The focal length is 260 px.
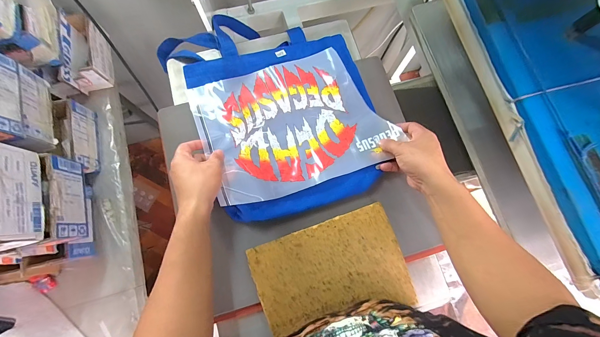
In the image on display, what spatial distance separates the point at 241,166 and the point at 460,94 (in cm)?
46.1

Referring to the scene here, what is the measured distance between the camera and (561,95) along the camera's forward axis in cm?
37.6

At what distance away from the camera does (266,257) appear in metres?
0.428

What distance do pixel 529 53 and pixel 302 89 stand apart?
36.3 centimetres

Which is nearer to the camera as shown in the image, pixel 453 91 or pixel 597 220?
pixel 597 220

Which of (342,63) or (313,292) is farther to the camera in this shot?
(342,63)

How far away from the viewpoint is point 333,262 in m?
0.428

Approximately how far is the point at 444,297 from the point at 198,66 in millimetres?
617

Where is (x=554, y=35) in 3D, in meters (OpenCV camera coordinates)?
(0.393, -0.206, 0.397)

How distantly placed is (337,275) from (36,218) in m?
0.495

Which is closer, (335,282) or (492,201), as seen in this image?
(335,282)

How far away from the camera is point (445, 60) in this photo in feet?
1.767

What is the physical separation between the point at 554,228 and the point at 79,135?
2.899ft

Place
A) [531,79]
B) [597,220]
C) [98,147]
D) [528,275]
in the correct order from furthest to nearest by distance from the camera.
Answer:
[98,147] → [531,79] → [597,220] → [528,275]

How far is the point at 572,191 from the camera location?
35.1 cm

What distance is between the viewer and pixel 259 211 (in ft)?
1.442

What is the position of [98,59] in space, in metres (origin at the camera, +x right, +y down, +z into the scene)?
(-0.464, -0.251, 0.591)

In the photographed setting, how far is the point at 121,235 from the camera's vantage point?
56.7cm

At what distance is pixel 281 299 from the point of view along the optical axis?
1.373 feet

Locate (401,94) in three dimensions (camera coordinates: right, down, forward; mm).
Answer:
(248, -181, 626)

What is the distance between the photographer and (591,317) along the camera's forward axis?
0.871ft

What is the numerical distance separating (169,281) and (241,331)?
7.53 inches

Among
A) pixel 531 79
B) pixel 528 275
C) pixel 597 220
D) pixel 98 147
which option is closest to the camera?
pixel 528 275
